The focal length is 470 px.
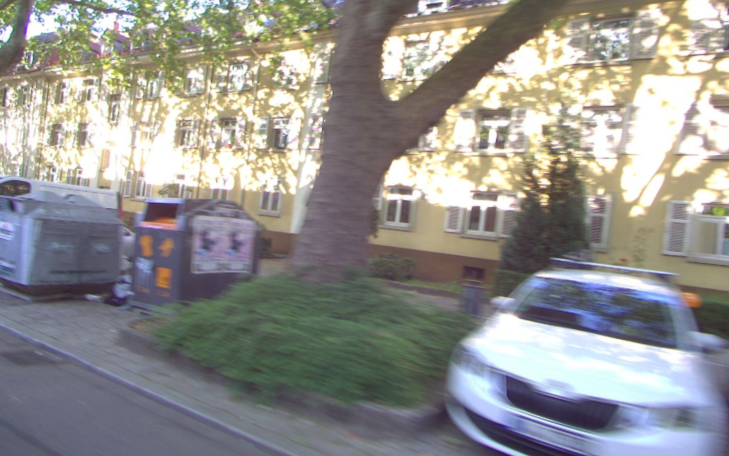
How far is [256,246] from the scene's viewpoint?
25.8 feet

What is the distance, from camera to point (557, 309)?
5.44m

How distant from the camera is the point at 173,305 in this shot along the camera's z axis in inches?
258

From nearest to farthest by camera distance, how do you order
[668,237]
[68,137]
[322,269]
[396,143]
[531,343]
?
[531,343] → [322,269] → [396,143] → [668,237] → [68,137]

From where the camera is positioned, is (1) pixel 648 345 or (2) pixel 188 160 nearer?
(1) pixel 648 345

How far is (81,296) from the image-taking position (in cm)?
752

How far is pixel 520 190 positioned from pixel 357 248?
29.5 feet

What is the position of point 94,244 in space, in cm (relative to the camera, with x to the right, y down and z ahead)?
(-439, 26, 748)

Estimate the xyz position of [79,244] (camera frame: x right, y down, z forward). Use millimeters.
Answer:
(-4514, 252, 7269)

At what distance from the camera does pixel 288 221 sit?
21654 millimetres

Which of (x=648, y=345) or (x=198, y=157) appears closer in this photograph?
(x=648, y=345)

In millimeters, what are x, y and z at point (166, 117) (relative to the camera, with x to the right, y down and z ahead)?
(-11366, -6085, 26761)

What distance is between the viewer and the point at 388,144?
6.27 meters

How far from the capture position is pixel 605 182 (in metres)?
15.4

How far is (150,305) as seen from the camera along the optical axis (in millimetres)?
6839

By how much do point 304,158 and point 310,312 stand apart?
54.8 ft

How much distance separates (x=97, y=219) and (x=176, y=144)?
20135 millimetres

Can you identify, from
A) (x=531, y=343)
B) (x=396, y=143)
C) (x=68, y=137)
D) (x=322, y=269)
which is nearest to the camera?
(x=531, y=343)

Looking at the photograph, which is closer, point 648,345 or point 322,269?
point 648,345

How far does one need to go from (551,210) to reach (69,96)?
32.9 metres

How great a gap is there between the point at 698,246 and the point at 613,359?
44.5 ft

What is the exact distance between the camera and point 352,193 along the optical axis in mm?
6108

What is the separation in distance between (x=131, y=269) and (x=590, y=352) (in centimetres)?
674
